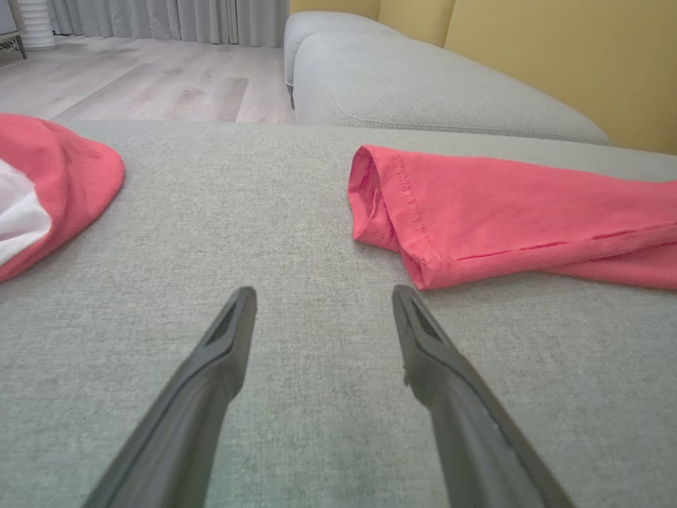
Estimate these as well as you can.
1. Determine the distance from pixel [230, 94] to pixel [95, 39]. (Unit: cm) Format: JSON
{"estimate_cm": 203.7}
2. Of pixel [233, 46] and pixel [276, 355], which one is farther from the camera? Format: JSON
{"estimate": "pixel [233, 46]"}
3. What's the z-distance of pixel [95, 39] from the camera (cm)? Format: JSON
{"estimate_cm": 280.2}
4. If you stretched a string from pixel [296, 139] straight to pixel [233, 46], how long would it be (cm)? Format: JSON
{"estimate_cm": 328.5}
